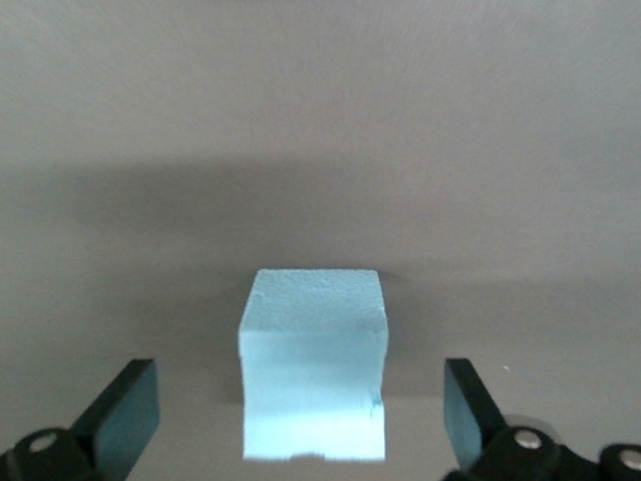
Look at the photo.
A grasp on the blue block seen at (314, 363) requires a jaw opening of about 5.3 centimetres.
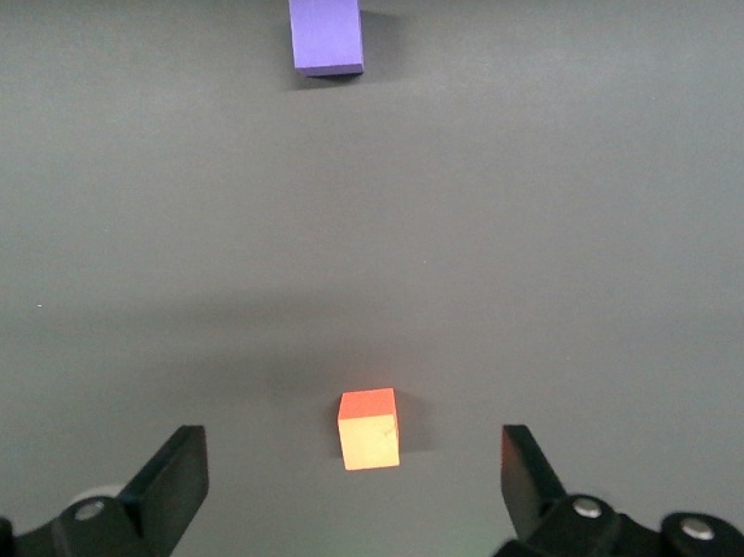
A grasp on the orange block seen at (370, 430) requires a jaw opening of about 6.3 centimetres.
